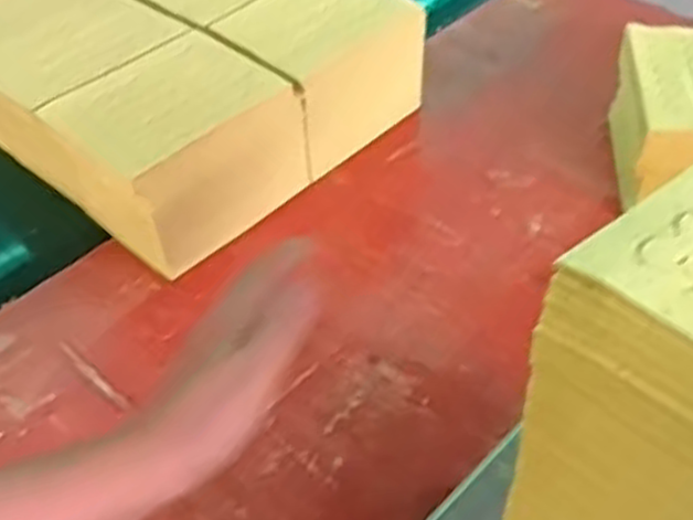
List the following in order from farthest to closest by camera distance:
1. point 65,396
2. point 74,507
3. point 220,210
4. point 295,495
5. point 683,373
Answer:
point 220,210 > point 65,396 > point 295,495 > point 74,507 > point 683,373

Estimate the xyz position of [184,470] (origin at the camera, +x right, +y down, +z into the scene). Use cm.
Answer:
(-7.9, 10.3, 42.4)

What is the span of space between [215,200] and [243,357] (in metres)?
0.284

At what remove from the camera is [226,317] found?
476 millimetres

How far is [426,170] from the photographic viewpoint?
0.799 metres

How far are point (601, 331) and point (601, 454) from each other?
39mm

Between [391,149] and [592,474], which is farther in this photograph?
[391,149]

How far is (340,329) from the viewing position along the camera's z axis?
0.653 metres

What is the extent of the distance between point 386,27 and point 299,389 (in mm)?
332

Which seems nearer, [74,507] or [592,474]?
[592,474]

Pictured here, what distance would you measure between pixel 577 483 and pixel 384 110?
0.581 metres

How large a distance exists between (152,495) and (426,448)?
0.725ft

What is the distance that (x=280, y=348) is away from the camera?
443 mm

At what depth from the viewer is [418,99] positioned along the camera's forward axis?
841mm

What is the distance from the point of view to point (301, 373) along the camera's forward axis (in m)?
0.626

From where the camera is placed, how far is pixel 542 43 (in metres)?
0.973

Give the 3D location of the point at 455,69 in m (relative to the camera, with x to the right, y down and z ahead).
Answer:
(0.117, -0.205, 0.907)

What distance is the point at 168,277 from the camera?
70.0 cm

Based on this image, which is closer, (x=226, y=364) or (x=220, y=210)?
(x=226, y=364)

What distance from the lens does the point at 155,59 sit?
2.341ft

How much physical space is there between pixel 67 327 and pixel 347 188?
0.865 feet

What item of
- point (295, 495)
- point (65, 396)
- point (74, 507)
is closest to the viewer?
point (74, 507)

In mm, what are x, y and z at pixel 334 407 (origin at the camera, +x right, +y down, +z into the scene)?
(-8, 104, 606)
